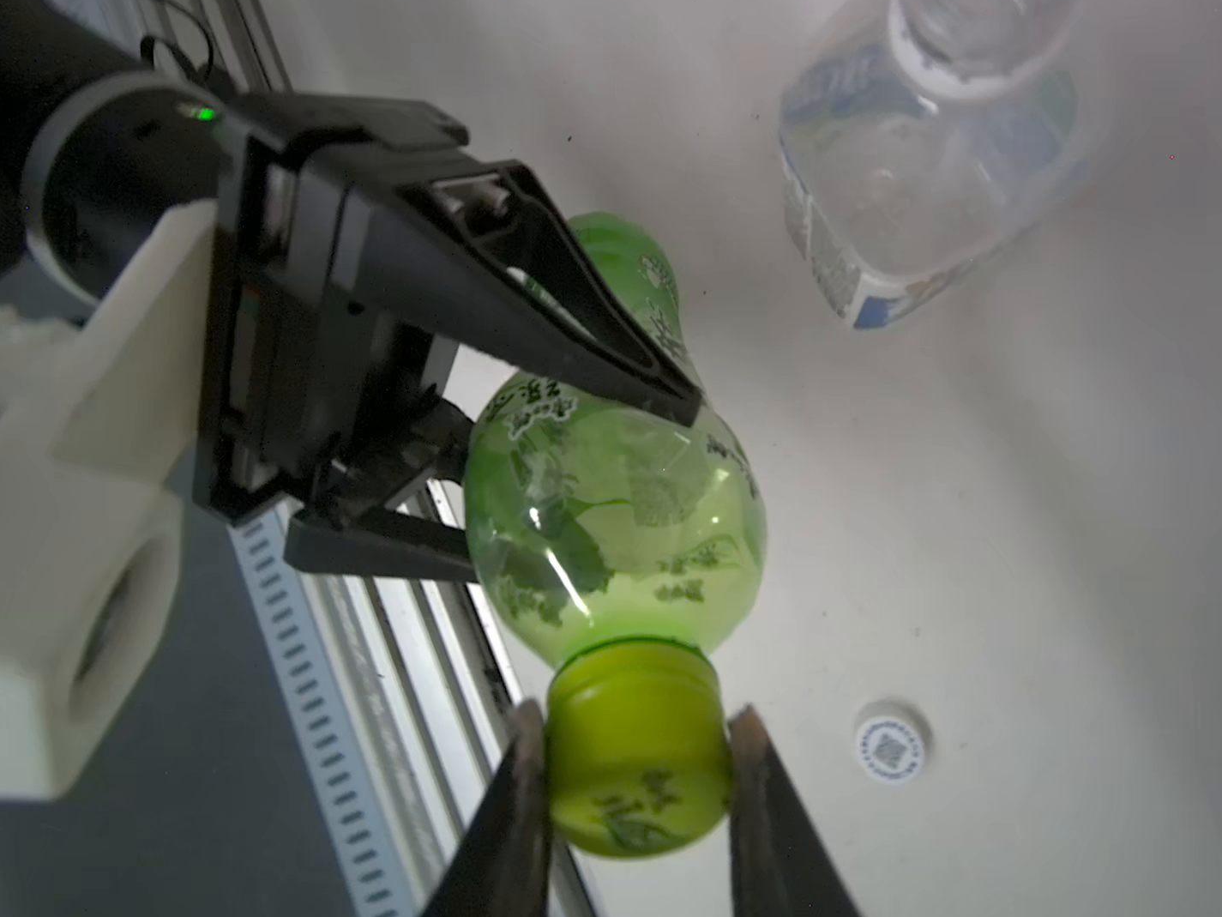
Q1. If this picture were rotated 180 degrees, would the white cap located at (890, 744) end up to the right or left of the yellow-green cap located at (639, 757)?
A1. left

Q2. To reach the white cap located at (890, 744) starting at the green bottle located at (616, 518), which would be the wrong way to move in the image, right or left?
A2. left

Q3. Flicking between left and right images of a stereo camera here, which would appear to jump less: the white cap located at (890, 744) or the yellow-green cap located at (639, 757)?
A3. the white cap

